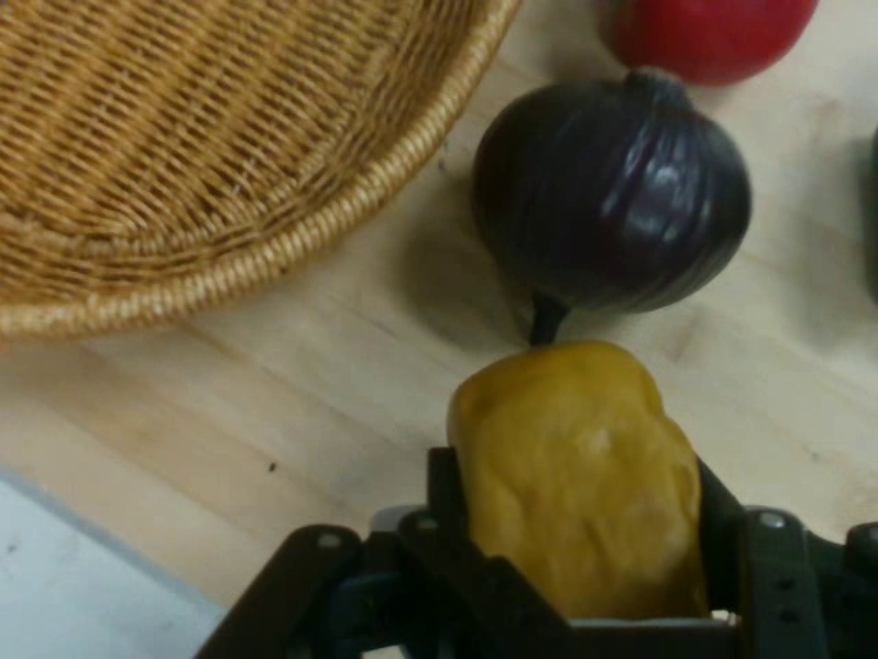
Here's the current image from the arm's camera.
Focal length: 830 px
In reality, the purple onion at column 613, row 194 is 0.079 meters wide.
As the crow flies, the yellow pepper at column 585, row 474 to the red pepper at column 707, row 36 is 0.179 meters.
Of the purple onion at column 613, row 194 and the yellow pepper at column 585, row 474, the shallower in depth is the yellow pepper.
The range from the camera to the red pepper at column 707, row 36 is 0.271 meters.
